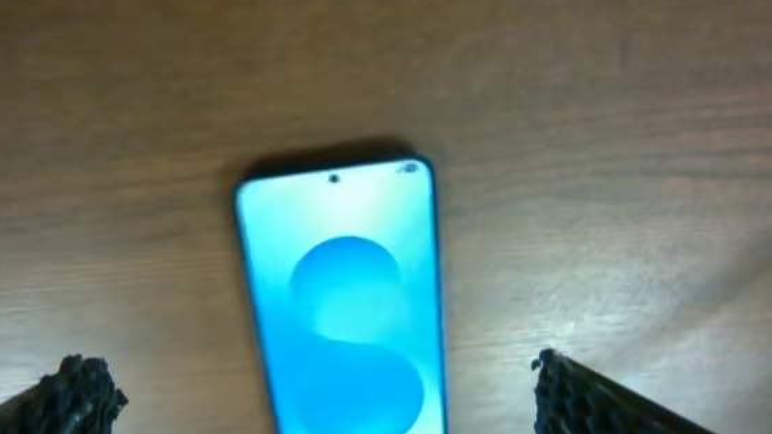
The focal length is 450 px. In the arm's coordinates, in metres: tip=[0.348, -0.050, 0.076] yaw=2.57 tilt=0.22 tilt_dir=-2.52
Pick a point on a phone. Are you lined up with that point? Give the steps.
Phone: at (338, 221)
Where the gripper would land: (310, 256)
Gap right in the image ~ 0.011 m
Gap up in the image ~ 0.014 m
Image right, in the arm's axes = (cos(yaw), sin(yaw)) = (cos(2.57), sin(2.57)) = (-0.841, 0.541)
Image up, in the arm's axes = (-sin(yaw), cos(yaw)) = (-0.541, -0.841)
Move = gap right * image right + gap up * image up = 0.011 * (-0.841, 0.541) + 0.014 * (-0.541, -0.841) = (-0.017, -0.006) m
New position = tip + move = (0.348, -0.050) + (-0.017, -0.006) = (0.331, -0.056) m
Length of the move = sqrt((-0.017)**2 + (-0.006)**2) = 0.018 m
Lined up (within 0.02 m)? 0.018 < 0.02, so yes
